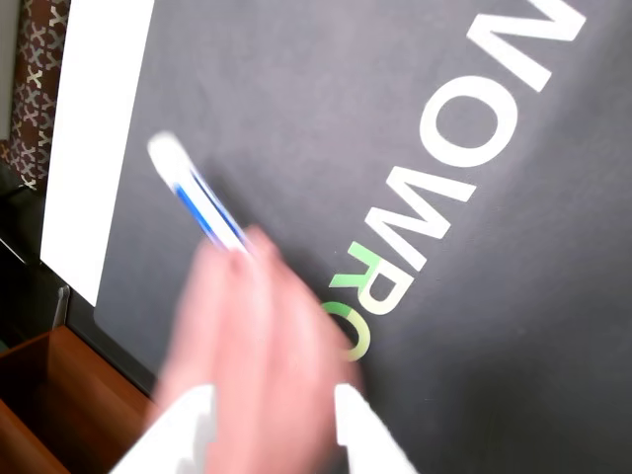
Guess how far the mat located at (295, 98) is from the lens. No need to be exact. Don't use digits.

nineteen centimetres

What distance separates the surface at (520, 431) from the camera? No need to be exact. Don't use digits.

eighteen centimetres

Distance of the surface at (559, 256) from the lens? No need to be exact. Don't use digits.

sixteen centimetres

